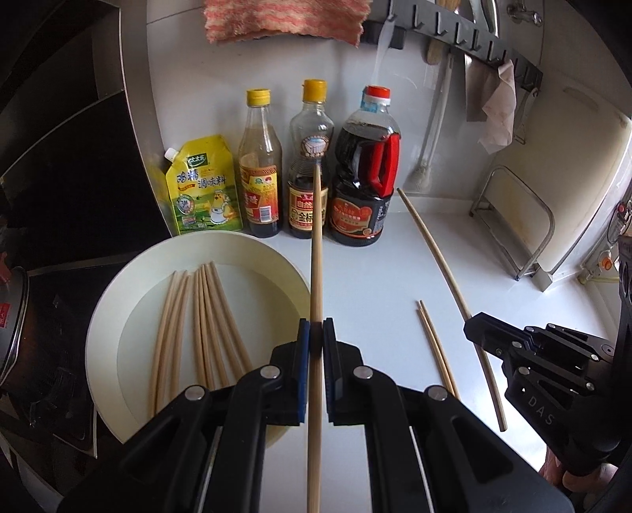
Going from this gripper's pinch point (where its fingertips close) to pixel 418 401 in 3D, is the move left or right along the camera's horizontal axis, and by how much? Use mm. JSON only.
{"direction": "right", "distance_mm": 36}

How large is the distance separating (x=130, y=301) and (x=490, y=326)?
412mm

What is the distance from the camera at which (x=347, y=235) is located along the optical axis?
39.8cm

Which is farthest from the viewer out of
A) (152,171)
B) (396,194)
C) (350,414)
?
(396,194)

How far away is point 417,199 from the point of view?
1.562 ft

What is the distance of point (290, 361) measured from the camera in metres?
0.09

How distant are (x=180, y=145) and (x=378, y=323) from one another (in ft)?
1.38

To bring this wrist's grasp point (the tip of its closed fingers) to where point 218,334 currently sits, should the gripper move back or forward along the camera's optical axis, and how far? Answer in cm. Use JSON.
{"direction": "forward", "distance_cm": 13.8}

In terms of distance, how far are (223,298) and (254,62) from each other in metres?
0.34

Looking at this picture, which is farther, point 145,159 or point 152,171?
point 152,171

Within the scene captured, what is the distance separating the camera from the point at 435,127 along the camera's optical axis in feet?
1.16

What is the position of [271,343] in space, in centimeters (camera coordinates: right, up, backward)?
(-5.2, -9.3, -26.9)

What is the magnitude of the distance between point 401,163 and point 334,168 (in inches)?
6.23

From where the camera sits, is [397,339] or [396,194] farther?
[396,194]

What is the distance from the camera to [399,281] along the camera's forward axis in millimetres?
371

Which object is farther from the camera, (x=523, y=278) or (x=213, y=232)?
(x=523, y=278)

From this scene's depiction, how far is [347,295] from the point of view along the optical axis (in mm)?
349

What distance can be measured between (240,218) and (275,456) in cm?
37.5

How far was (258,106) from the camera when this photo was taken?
25.6 centimetres

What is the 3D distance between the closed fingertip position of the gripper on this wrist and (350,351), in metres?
0.04

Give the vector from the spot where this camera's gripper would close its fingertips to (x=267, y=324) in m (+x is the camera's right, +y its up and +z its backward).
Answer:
(-0.059, -0.038, -0.155)

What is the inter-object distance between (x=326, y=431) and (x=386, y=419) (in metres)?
0.22

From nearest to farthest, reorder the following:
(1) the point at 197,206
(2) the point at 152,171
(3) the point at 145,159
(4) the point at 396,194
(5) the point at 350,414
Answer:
1. (5) the point at 350,414
2. (3) the point at 145,159
3. (2) the point at 152,171
4. (1) the point at 197,206
5. (4) the point at 396,194

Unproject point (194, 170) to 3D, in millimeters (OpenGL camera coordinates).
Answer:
(-205, 159, -349)

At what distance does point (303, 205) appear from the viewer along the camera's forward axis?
1.195 feet

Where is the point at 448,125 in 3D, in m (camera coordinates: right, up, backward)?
(0.256, 0.267, -0.357)

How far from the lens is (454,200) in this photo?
1.601ft
